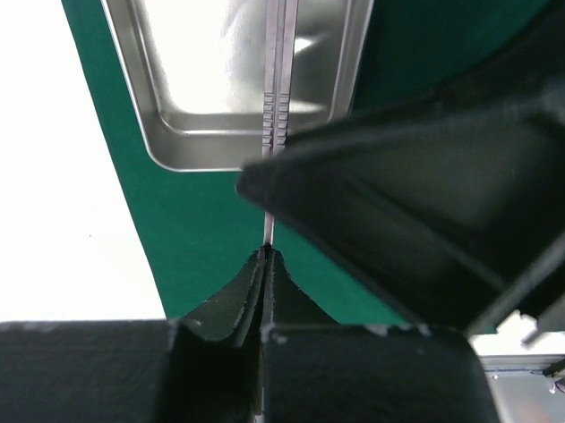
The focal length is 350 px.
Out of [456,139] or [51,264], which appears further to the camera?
[51,264]

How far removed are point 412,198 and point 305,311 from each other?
0.142 ft

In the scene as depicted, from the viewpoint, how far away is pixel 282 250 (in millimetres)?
259

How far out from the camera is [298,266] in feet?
0.901

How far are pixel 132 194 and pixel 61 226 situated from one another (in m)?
0.061

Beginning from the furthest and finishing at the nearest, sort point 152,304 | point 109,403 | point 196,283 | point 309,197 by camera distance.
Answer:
point 152,304, point 196,283, point 309,197, point 109,403

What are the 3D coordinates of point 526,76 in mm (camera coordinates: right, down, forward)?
(56, -31, 80)

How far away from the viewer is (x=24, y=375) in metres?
0.030

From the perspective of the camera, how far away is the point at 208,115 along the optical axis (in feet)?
0.578

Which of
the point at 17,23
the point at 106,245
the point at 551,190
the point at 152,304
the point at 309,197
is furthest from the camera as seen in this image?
the point at 152,304

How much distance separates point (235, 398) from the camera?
60 mm

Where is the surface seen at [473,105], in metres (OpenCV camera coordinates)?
(0.046, -0.026, 0.085)

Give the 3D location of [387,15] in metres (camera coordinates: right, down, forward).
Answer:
(0.044, -0.082, 0.146)

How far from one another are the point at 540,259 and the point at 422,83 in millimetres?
117

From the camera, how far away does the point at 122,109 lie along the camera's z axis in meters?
0.169

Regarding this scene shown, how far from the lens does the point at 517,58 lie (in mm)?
89

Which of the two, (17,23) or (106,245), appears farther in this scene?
(106,245)

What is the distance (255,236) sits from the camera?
0.245m

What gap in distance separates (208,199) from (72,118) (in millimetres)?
83

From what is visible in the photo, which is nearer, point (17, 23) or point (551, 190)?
point (551, 190)

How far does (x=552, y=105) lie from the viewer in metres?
0.075

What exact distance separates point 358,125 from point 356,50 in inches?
2.58
